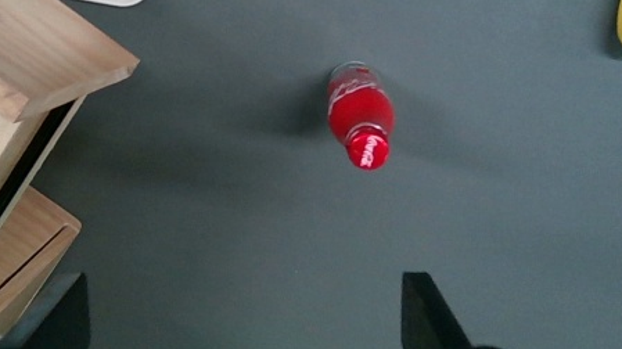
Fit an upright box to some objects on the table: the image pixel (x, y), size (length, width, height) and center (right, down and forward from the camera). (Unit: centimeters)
- red bottle: [360, 111]; [4.6, 4.1, 19.2]; [3.8, -6.2, 44.1] cm

